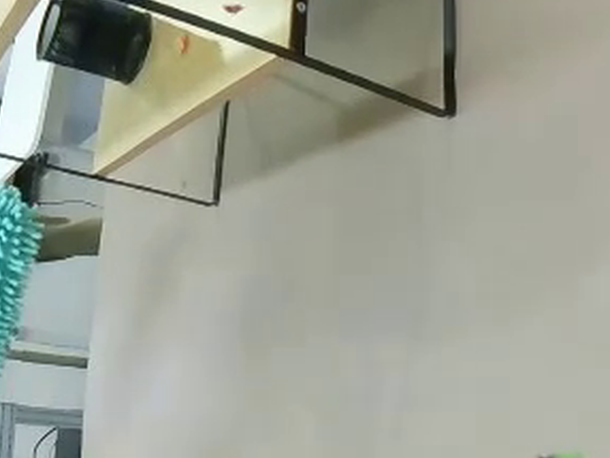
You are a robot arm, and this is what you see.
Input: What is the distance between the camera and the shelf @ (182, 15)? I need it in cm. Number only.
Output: 48.2
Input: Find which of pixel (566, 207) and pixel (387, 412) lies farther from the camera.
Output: pixel (387, 412)
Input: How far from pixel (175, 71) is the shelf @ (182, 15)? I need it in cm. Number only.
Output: 20.7
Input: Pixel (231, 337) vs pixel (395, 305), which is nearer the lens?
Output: pixel (395, 305)
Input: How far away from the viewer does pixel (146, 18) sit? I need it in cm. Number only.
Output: 77.8
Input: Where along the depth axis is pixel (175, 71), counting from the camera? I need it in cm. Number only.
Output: 68.5
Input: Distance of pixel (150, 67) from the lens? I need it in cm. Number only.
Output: 75.3
